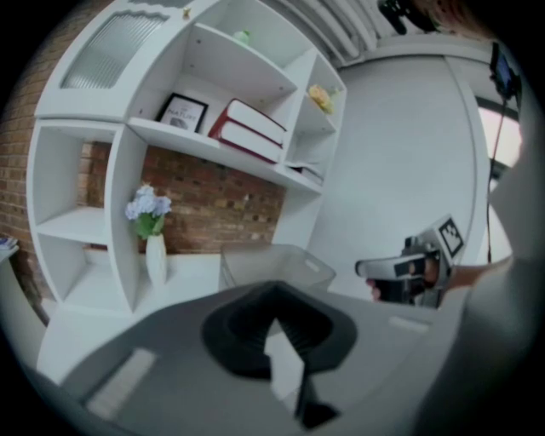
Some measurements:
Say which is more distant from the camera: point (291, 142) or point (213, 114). point (291, 142)
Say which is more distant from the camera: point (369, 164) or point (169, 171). point (369, 164)
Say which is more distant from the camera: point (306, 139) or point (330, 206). point (330, 206)
